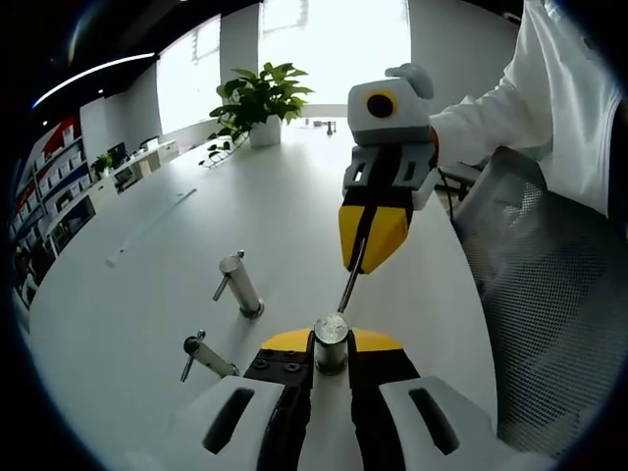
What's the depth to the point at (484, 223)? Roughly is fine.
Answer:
About 0.25 m
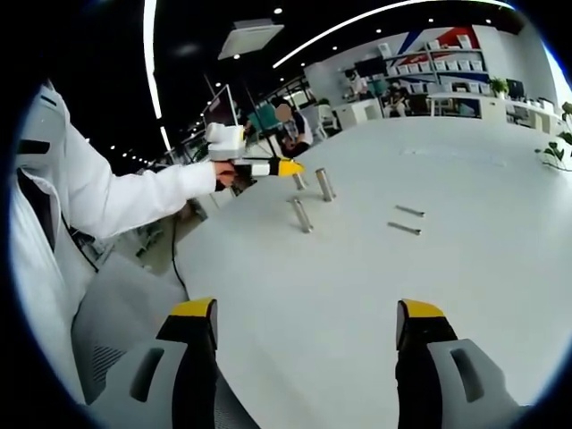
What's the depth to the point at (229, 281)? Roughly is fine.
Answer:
About 0.28 m
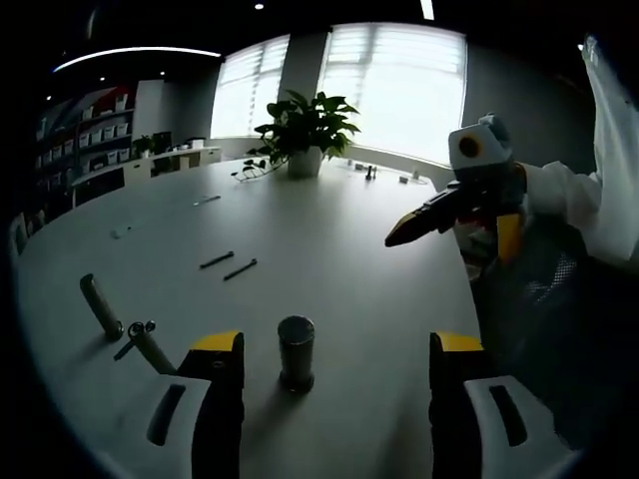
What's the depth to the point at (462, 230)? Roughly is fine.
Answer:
About 2.05 m
